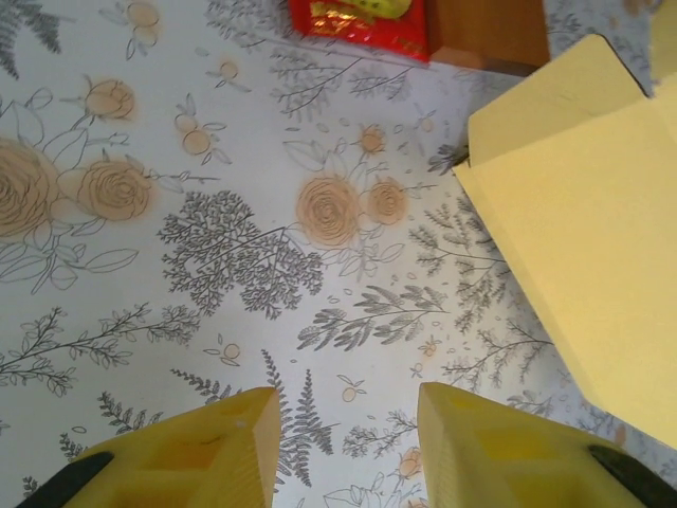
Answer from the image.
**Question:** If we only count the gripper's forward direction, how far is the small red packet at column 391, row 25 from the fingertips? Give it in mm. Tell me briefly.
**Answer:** Looks like 208 mm.

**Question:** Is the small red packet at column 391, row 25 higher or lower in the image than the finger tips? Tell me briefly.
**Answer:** In the image, the small red packet at column 391, row 25 appears higher than the finger tips.

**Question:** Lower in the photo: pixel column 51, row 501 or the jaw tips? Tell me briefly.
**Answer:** Pixel column 51, row 501 is lower in the photo.

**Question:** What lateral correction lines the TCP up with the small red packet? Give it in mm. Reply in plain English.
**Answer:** 27 mm to the right to line up with the small red packet.

